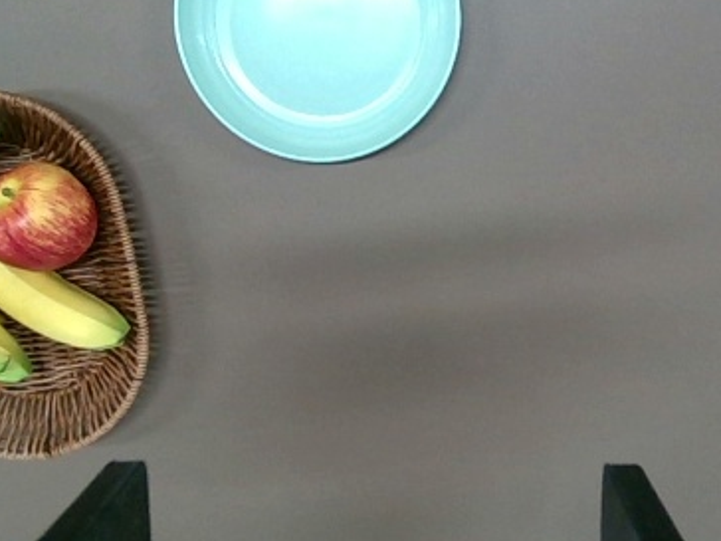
- left or right: which way must the apple shift to be centred horizontally in the frame?
- Right
- Looking at the picture, are the fingertips to the right or to the left of the plate seen at [315, 0]?
- Right
- In the image, to move the plate seen at [315, 0] to the apple, is the direction down or up?
- Down
